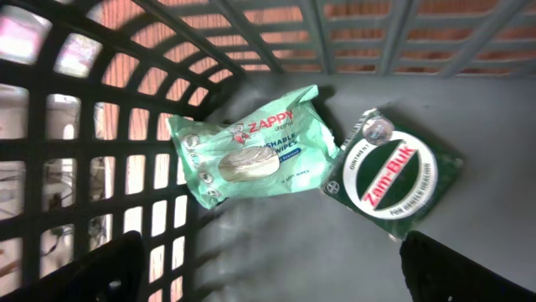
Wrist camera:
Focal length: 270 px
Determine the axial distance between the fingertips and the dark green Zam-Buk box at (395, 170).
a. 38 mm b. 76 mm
b. 76 mm
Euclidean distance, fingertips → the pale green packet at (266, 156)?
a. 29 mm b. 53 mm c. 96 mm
c. 96 mm
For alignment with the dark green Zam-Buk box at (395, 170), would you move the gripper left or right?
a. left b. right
b. right
